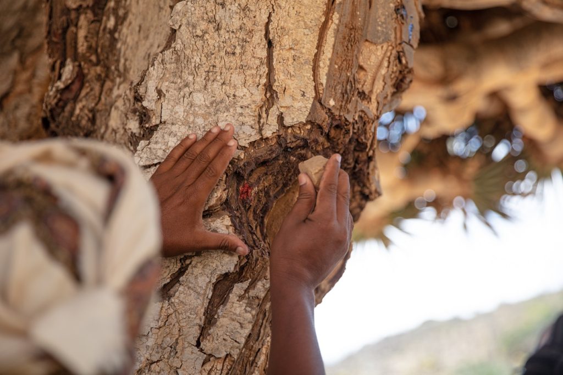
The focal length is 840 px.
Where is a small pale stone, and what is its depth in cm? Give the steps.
Pixel: (313, 168)
Edge pixels: (314, 187), (315, 156)
Apparent size = sqrt((315 - 314)^2 + (187 - 156)^2) = 31 px
Physical size: about 4.3 cm
Depth = focal length * physical size / apparent size = 840 * 4.3 / 31 = 116.5 cm
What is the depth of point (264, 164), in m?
1.233
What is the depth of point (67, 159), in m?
0.759
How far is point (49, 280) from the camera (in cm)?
71.4
